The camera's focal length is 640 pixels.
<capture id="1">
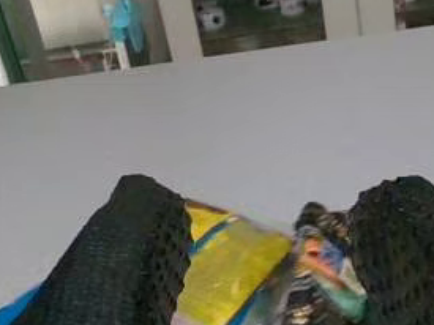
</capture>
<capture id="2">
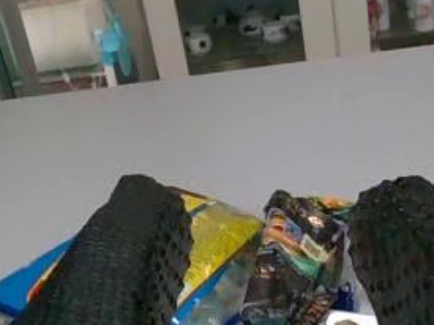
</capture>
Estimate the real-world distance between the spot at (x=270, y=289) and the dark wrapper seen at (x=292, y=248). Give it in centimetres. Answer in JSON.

{"value_cm": 3.6}

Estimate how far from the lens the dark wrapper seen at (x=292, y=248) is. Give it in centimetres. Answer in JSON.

{"value_cm": 32.3}

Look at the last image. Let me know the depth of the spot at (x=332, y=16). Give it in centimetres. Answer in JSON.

{"value_cm": 112.6}

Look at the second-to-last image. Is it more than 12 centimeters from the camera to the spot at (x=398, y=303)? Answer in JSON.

{"value": false}

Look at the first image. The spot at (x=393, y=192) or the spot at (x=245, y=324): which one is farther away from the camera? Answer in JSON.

{"value": "spot at (x=245, y=324)"}

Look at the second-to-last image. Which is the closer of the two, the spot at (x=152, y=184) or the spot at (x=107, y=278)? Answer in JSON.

{"value": "spot at (x=107, y=278)"}

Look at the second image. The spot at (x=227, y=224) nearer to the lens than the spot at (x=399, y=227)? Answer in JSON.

{"value": false}

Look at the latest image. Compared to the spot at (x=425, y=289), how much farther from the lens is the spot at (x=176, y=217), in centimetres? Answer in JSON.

{"value_cm": 2.3}

